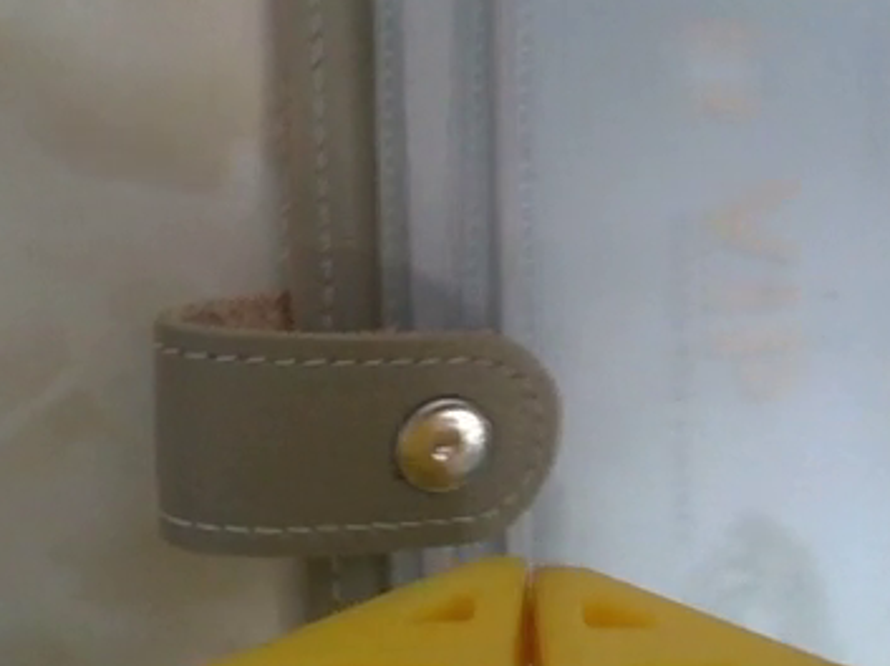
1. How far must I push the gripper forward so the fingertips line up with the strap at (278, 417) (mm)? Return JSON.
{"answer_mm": 8}
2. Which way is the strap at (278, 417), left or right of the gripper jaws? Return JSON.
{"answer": "left"}
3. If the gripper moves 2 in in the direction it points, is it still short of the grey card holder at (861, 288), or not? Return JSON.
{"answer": false}
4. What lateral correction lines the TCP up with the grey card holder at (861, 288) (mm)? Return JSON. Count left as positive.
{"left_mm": -41}
